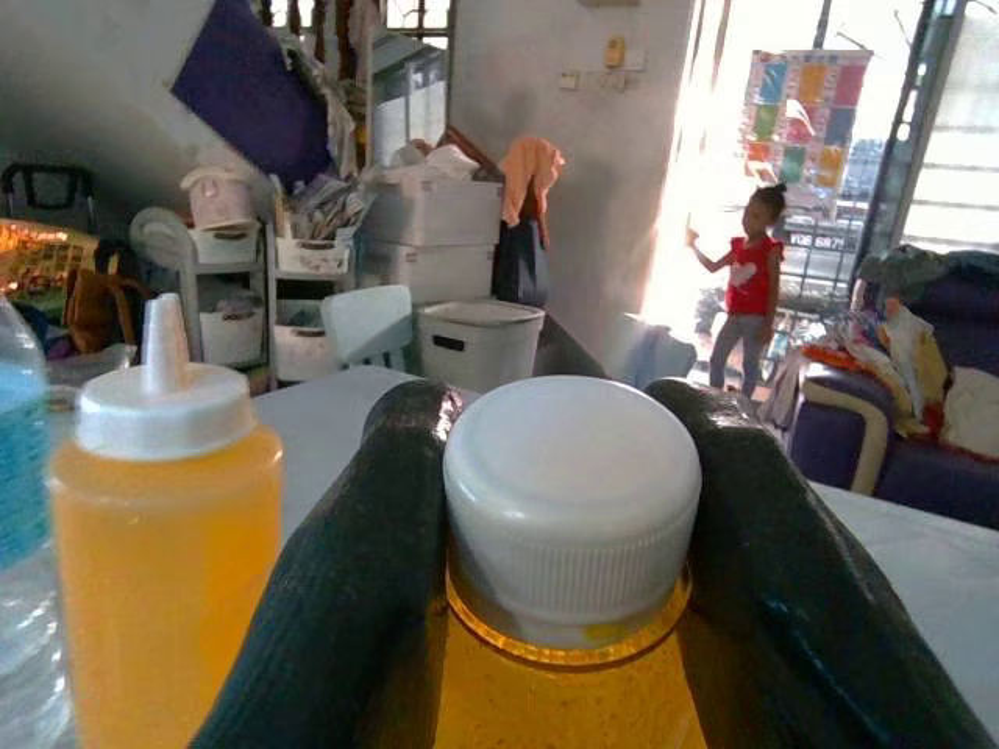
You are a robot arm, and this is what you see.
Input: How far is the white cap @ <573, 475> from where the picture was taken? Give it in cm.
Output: 6.4 centimeters, roughly.
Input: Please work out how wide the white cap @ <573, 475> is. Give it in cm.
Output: Close to 2.5 centimeters.
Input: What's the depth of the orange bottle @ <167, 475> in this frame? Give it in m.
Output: Looks like 0.148 meters.
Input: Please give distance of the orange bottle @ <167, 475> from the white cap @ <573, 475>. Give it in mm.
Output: It comes to 120 millimeters.
